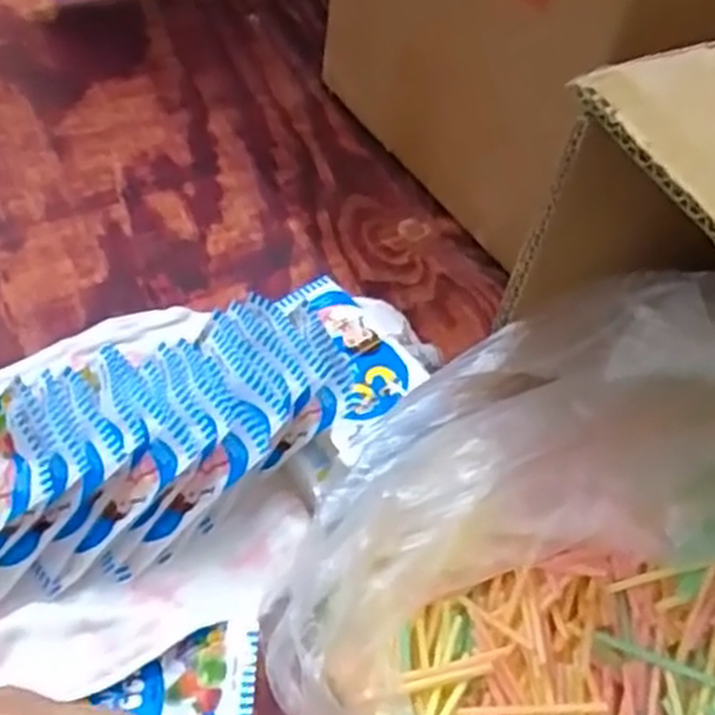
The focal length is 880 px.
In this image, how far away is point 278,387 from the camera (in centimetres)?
43.5

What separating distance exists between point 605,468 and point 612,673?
0.089 meters

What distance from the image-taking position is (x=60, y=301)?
53.9 centimetres

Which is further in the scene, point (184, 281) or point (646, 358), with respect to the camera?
point (184, 281)

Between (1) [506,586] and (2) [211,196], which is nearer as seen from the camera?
(1) [506,586]

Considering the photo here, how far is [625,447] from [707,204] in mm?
153

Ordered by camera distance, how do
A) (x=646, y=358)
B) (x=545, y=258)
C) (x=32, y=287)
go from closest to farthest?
(x=545, y=258) → (x=646, y=358) → (x=32, y=287)

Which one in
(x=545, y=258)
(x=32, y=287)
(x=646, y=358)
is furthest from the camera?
(x=32, y=287)

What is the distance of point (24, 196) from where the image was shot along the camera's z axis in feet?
1.911

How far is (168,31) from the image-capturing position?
698 millimetres

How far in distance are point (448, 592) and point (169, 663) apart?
0.423 ft

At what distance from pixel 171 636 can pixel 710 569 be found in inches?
9.57

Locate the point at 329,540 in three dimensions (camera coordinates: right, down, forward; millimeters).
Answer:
(-12, 77, 391)

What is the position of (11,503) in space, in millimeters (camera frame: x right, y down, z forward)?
(-155, 64, 402)

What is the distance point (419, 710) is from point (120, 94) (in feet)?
1.570

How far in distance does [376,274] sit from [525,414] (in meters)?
0.207

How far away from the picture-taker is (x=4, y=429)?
412 millimetres

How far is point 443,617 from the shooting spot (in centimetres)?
41.8

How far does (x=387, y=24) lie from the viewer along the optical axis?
585 mm

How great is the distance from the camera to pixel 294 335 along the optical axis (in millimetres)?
443

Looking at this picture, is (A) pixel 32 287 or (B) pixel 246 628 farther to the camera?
(A) pixel 32 287

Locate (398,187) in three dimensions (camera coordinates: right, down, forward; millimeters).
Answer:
(29, -125, 627)

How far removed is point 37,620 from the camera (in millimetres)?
405
